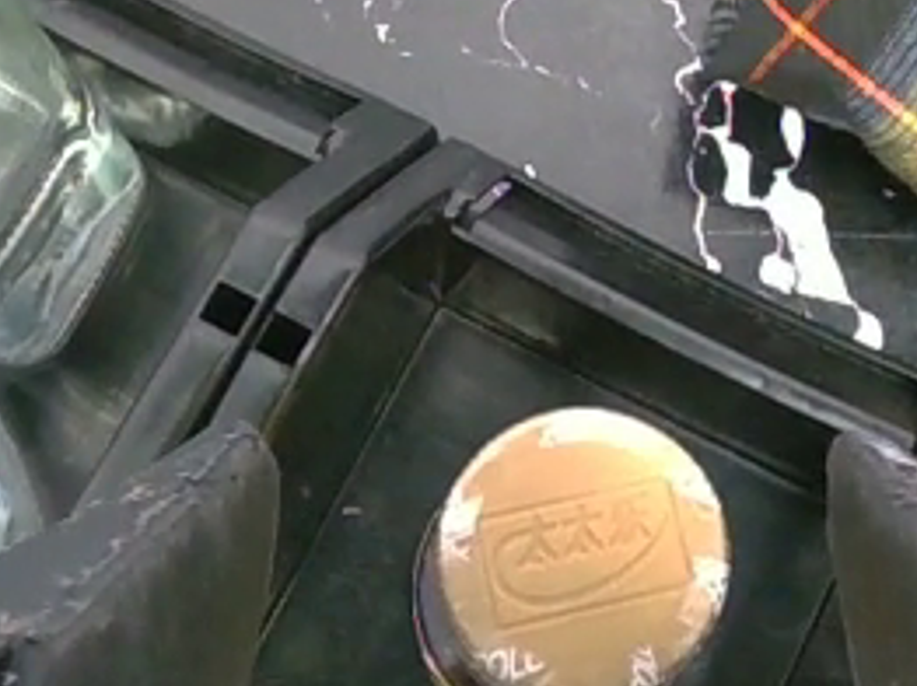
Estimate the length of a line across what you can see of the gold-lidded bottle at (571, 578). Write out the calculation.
Real span ≈ 2.7 cm
Edge pixels: (462, 469), (669, 676)
Apparent span = sqrt((669 - 462)^2 + (676 - 469)^2) = 293 px
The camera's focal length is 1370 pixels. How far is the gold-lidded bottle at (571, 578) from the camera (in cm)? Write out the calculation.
Distance = focal length * real span / apparent span = 1370 * 2.7 / 293 = 12.6 cm
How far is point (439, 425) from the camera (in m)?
0.282
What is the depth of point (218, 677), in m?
0.129
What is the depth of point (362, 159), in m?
0.239
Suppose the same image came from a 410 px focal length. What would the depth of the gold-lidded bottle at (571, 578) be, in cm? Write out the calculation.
Distance = focal length * real span / apparent span = 410 * 2.7 / 293 = 3.8 cm
